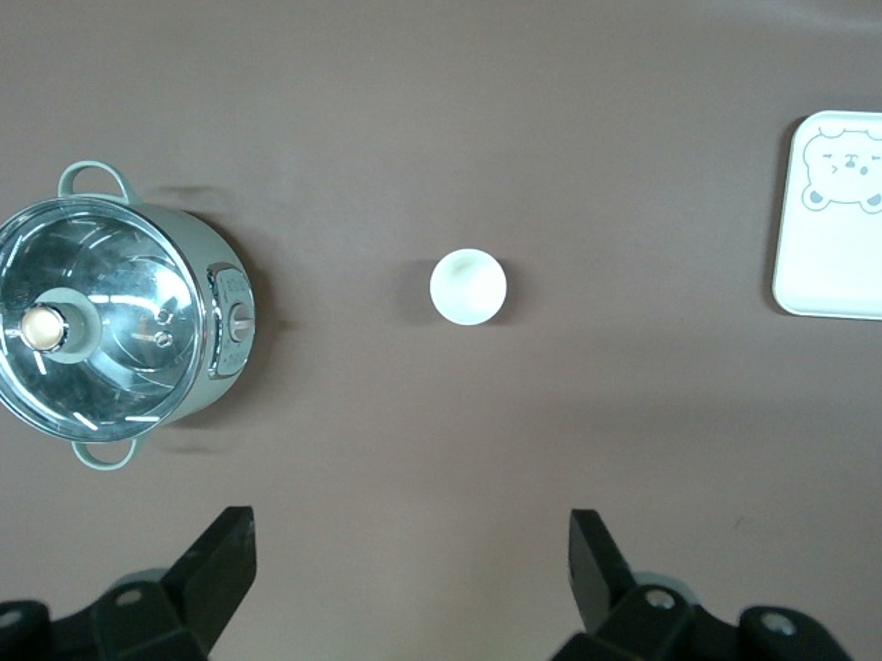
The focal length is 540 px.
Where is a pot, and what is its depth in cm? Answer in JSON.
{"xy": [127, 299], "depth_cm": 57.6}
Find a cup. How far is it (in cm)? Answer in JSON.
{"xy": [466, 285], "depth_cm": 54.9}
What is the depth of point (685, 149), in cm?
59.2
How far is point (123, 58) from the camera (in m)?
0.616
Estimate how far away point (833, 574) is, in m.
0.638
